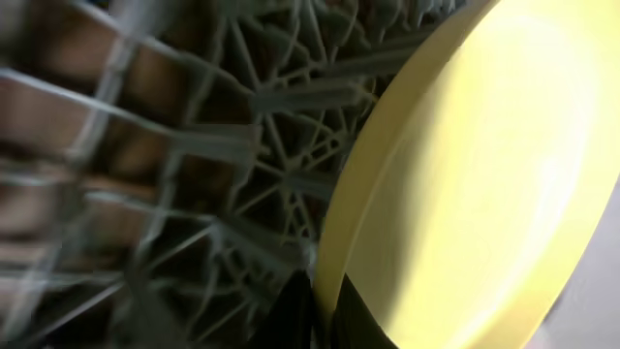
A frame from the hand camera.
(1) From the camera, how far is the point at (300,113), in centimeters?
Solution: 21.4 centimeters.
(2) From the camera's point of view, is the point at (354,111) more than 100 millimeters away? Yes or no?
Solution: Yes.
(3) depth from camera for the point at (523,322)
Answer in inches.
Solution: 6.7 inches.
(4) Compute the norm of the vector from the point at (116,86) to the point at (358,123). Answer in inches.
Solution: 6.4 inches.
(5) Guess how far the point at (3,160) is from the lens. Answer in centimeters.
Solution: 12.9 centimeters.
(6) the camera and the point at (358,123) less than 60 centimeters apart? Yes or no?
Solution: Yes.
